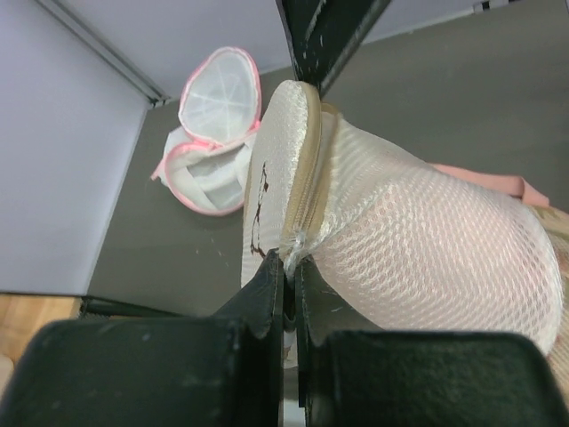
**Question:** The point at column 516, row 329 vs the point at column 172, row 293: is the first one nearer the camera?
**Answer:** Yes

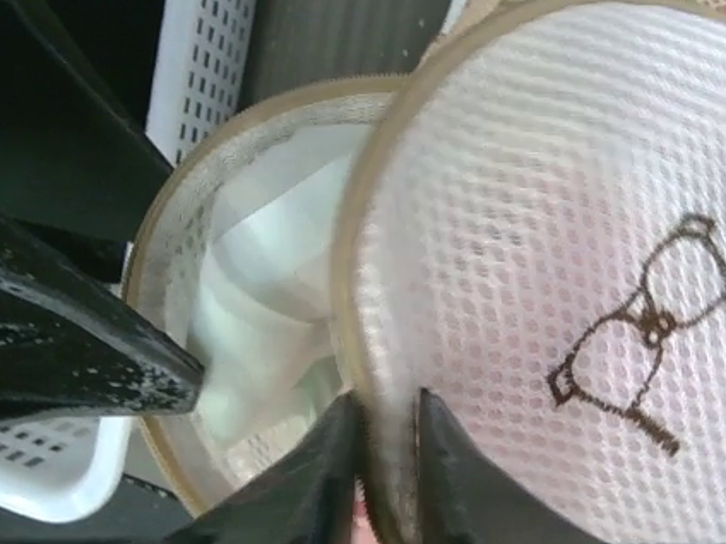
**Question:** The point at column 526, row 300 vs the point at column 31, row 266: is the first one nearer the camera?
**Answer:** No

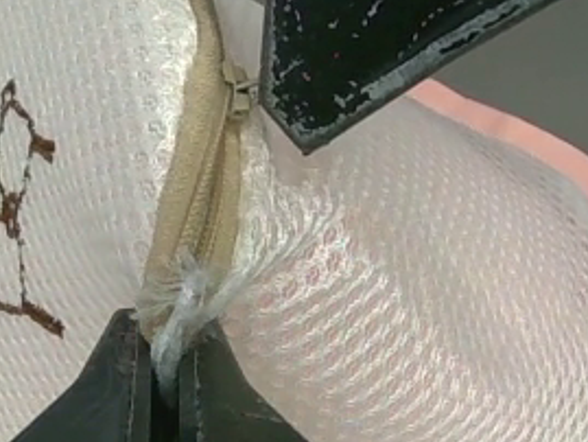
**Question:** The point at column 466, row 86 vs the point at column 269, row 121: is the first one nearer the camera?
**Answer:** No

